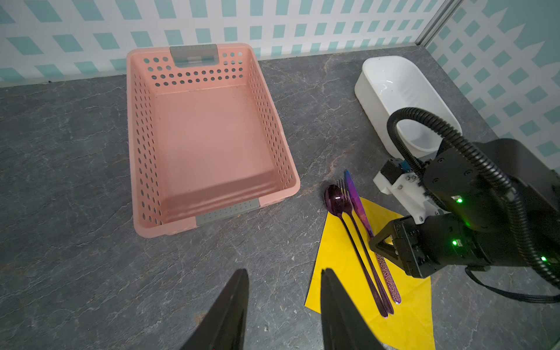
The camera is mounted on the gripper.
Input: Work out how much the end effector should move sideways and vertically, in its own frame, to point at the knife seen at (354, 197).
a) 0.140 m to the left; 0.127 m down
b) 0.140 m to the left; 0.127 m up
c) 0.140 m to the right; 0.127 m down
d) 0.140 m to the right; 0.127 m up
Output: c
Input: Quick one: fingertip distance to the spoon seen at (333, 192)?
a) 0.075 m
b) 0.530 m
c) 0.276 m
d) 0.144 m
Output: c
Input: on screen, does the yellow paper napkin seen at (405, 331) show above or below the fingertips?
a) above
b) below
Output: b
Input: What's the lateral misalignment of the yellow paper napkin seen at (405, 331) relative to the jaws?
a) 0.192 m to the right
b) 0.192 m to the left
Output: a
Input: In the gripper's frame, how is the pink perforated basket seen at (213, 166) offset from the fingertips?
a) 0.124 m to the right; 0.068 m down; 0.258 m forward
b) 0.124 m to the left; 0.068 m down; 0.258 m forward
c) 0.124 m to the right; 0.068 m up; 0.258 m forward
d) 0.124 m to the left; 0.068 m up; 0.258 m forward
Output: b
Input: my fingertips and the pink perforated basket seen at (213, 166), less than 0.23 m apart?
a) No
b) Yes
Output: a
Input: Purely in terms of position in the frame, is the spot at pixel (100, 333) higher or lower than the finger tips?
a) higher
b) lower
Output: b
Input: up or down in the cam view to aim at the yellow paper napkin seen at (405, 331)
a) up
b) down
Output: b
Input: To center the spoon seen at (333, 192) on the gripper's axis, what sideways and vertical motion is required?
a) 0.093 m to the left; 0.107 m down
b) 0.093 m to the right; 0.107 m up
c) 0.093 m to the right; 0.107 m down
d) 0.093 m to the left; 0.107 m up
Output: c
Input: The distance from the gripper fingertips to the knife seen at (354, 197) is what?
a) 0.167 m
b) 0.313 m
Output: b
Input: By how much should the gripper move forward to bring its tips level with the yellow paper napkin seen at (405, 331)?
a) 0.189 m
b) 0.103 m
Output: b
